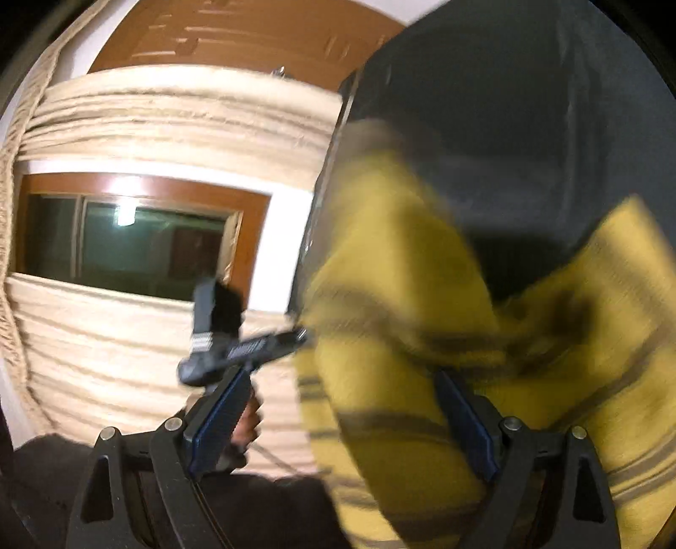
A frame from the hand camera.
What distance is point (x=481, y=450) from the camera at, in inches?
2.5 in.
What is the distance between the camera and point (x=457, y=417), in inches?
3.3 in.
Estimate the camera's range to point (x=211, y=417). I need it in inches.
3.0 in.
Looking at this photo, is point (x=465, y=409) or point (x=159, y=453) farther from where the picture was taken?
Point (x=465, y=409).
Length of the straight line joining point (x=159, y=453) and point (x=211, y=417), in inches?
1.0 in.
